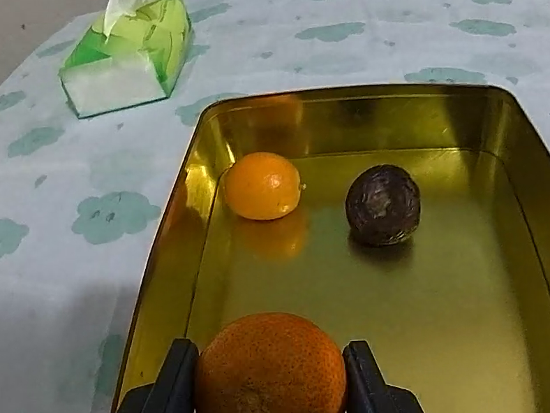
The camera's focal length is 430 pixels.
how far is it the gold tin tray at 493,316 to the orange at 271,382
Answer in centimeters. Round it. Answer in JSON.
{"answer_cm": 13}
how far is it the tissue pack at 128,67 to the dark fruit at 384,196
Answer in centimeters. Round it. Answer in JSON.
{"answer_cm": 24}
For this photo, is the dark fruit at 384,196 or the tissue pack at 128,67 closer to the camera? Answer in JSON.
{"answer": "dark fruit"}
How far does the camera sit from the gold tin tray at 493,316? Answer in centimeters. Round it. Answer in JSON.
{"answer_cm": 18}
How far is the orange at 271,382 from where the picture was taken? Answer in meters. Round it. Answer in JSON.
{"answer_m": 0.10}
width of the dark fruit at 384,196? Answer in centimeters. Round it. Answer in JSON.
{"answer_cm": 4}
